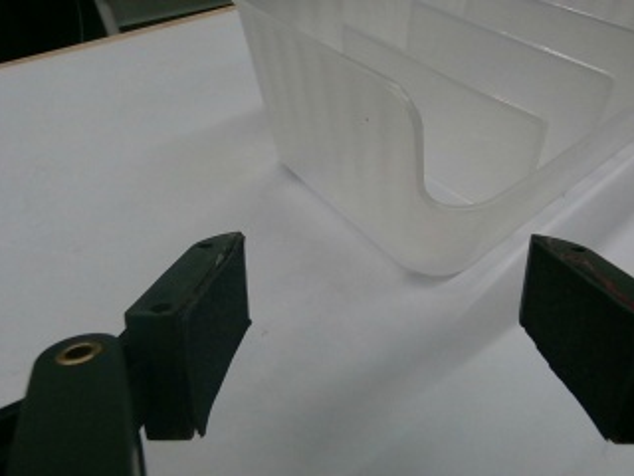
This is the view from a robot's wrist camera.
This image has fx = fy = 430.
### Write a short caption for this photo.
Open gripper facing a translucent plastic organizer

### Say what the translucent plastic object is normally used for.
It is normally used for holding and sorting items in separate sections.

### distance camera the spot at 514,84
[centimeters]
about 22.0 cm

### The container seen at 480,149 — depth, in centimeters?
about 19.6 cm

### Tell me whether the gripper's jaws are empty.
Yes, there is nothing held between the jaws.

